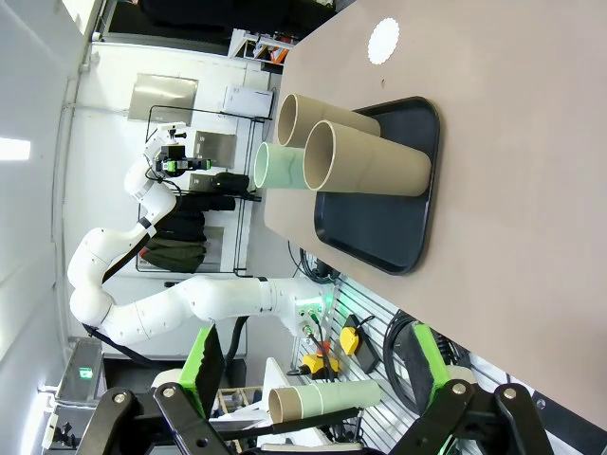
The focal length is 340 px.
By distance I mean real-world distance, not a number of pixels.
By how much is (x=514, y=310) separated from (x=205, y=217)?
4147mm

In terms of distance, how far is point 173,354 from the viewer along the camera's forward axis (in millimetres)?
4070

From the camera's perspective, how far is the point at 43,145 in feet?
9.400

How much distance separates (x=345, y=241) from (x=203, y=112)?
387.1 centimetres

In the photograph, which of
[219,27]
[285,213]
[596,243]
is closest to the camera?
[596,243]

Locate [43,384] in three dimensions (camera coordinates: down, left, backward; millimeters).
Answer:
(1688, 2995, -2829)

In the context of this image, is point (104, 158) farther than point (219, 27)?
Yes

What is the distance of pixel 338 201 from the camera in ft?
2.220

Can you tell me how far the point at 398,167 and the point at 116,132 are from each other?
4192 mm

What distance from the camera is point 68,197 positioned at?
140.32 inches

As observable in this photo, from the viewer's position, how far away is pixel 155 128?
147.83 inches

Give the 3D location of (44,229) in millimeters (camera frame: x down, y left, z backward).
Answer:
(-78, 3016, -3156)

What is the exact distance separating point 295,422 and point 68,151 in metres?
4.293

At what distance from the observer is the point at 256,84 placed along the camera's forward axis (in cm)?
407.9

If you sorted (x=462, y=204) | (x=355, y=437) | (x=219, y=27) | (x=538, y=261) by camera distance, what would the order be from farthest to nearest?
(x=219, y=27), (x=355, y=437), (x=462, y=204), (x=538, y=261)

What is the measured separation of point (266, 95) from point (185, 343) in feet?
10.871

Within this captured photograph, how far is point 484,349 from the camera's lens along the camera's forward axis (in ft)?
1.134

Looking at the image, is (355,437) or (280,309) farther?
(280,309)

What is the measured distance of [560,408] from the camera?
334 mm

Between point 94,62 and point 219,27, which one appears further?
point 94,62

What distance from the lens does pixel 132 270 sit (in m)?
3.923

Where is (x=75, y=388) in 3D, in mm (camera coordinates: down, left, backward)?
(1892, 2871, -3306)

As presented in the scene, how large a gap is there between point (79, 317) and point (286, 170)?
68.3 cm
